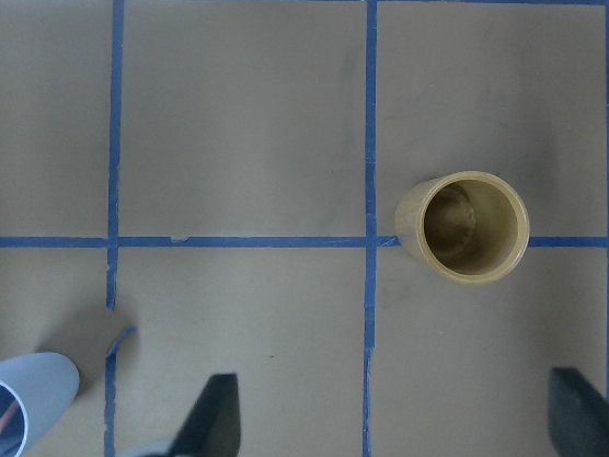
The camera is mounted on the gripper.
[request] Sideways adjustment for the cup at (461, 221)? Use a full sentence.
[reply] The lateral offset of the cup at (461, 221) from the gripper fingertips is 3.6 inches right.
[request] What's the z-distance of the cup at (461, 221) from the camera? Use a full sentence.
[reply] The image puts the cup at (461, 221) at a depth of 19.0 inches.
